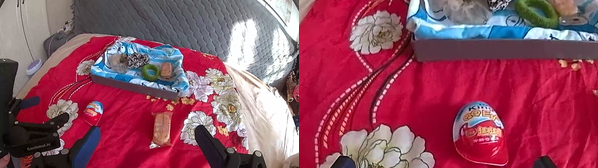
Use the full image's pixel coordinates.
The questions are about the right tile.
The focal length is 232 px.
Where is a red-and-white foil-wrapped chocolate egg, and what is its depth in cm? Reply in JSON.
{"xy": [480, 135], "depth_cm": 21.4}
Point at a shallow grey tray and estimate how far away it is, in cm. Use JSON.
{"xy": [509, 51], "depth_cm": 30.3}
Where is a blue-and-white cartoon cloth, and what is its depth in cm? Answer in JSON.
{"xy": [580, 13], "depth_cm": 32.9}
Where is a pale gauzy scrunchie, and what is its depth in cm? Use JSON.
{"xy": [460, 4], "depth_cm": 34.5}
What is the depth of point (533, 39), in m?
0.286
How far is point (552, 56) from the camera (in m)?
0.308
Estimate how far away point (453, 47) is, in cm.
29.9
